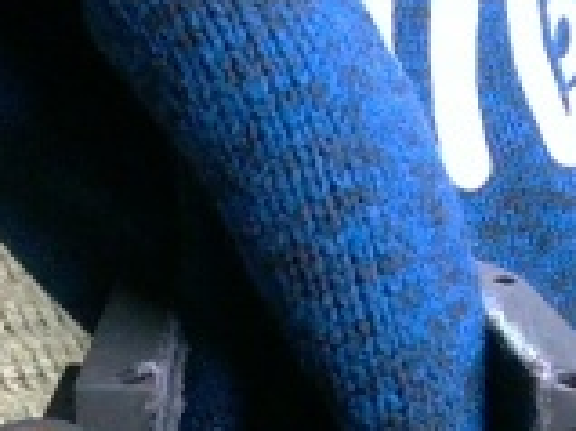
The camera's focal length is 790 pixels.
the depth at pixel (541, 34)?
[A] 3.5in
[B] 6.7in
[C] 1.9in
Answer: B
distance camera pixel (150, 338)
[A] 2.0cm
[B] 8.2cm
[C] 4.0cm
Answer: B
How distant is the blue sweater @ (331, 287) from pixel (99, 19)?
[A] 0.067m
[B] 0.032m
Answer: B
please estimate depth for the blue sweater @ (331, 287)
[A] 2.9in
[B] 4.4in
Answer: A
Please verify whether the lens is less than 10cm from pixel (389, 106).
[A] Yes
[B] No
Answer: A
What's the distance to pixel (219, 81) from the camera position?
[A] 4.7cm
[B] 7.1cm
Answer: B
